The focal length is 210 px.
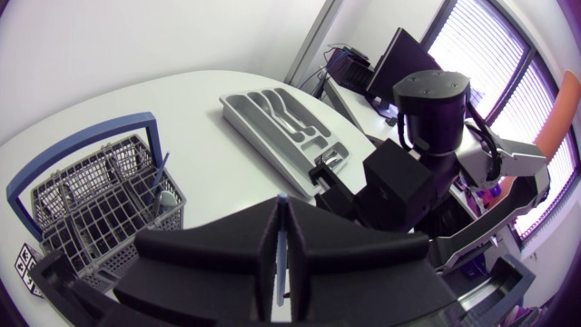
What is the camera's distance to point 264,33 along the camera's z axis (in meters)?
0.875

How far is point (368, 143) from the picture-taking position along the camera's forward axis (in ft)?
2.768

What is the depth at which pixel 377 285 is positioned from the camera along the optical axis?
3.4 cm

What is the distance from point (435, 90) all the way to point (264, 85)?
0.757 meters

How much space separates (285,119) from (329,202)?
1.731ft

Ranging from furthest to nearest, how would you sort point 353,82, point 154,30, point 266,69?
point 353,82
point 266,69
point 154,30

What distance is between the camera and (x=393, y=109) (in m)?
1.475

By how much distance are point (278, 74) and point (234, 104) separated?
0.762 meters

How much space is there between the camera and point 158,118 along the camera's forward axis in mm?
463

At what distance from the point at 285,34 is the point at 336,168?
32.44 inches

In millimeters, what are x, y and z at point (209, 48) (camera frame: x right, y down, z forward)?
(-281, -387, 697)

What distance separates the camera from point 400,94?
134mm

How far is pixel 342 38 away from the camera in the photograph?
5.535ft

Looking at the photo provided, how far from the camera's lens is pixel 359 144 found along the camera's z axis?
0.796 meters

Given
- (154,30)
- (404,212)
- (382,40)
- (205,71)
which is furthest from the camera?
(382,40)

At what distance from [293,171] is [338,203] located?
36.2 cm

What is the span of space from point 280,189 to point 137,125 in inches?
13.80

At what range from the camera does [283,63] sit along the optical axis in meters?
1.216

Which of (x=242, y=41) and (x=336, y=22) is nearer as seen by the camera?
(x=242, y=41)

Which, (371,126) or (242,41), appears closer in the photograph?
(242,41)

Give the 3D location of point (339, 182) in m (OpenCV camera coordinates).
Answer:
(0.056, 0.032, 0.190)

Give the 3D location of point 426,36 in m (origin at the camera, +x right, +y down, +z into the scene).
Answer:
(1.404, -1.085, 1.417)

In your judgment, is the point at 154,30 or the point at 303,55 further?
the point at 303,55
